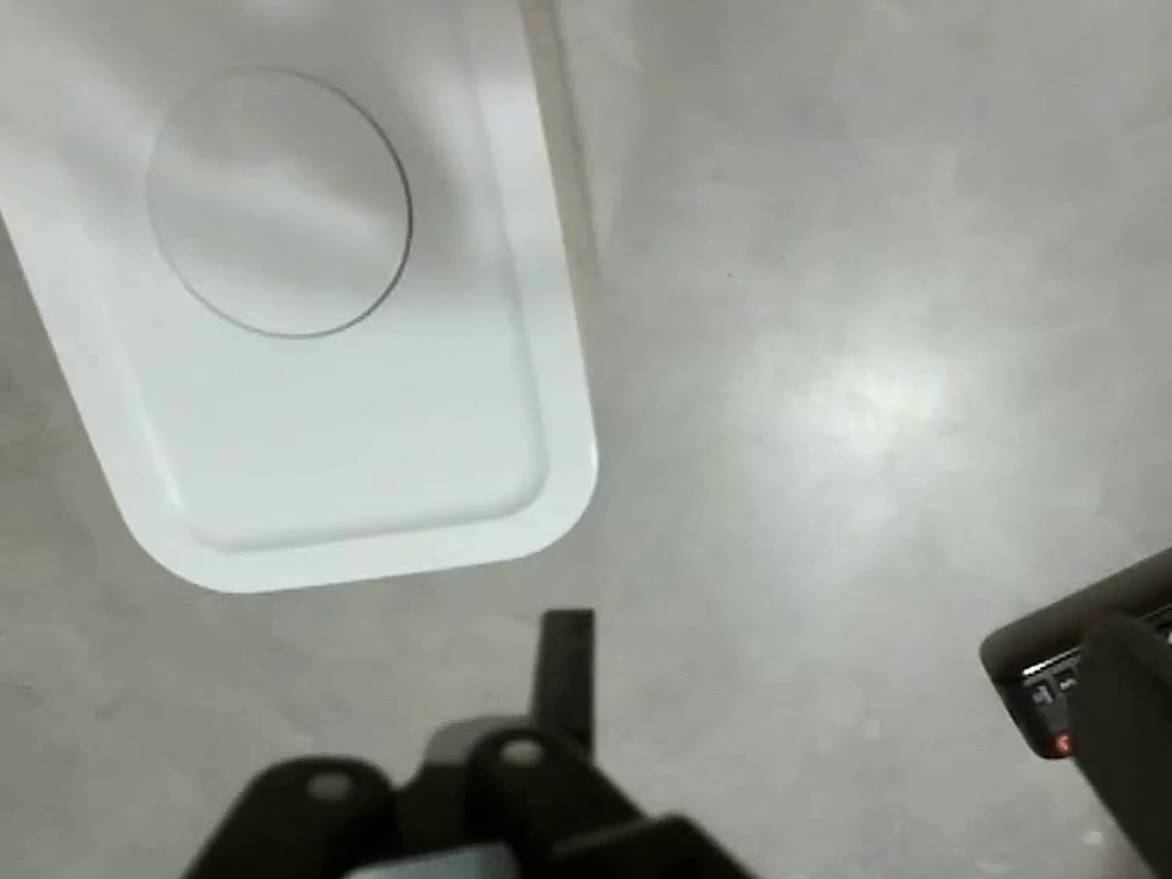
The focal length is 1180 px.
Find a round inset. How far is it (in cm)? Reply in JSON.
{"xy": [276, 185], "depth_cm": 22.5}
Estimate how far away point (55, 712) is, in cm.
48.6
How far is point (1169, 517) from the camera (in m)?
0.432
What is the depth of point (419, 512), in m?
0.256
